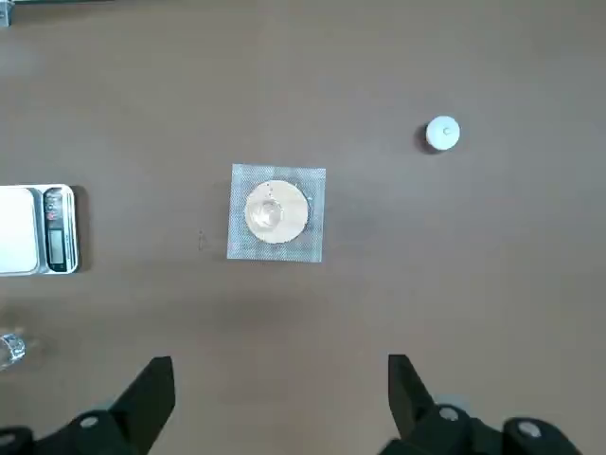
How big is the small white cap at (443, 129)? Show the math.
True span ≈ 5.2 cm
Edges: (443, 116), (443, 150)
Span in pixels = 150 - 116 = 34 px
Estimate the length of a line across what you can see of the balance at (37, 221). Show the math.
True span ≈ 14.4 cm
Edges: (36, 185), (39, 273)
Span in pixels = √((39 - 36)² + (273 - 185)²) = 88 px
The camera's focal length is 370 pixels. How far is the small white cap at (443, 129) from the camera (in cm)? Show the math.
Depth = focal length × true span / span in pixels = 370 × 5.2 / 34 = 56.6 cm
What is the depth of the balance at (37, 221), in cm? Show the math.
Depth = focal length × true span / span in pixels = 370 × 14.4 / 88 = 60.5 cm
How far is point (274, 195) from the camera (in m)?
0.478
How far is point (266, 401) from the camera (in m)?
0.625
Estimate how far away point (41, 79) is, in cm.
60.8
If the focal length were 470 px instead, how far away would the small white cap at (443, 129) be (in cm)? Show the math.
Depth = focal length × true span / span in pixels = 470 × 5.2 / 34 = 71.9 cm
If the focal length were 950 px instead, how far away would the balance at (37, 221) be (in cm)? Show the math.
Depth = focal length × true span / span in pixels = 950 × 14.4 / 88 = 155.5 cm
